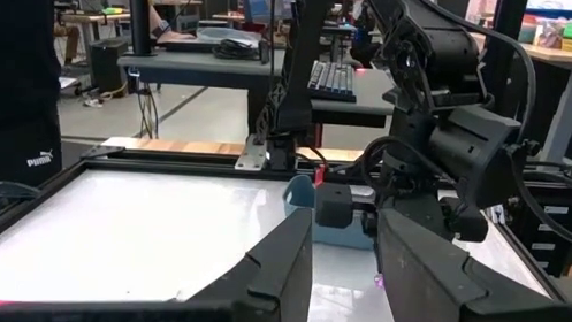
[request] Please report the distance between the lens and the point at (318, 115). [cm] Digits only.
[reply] 98.6
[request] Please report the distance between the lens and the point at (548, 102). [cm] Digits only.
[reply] 222.0
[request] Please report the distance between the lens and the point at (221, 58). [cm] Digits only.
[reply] 108.6
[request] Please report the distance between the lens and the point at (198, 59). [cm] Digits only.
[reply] 106.5
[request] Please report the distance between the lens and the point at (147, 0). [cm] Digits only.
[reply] 102.4
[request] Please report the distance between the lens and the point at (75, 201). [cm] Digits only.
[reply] 61.2
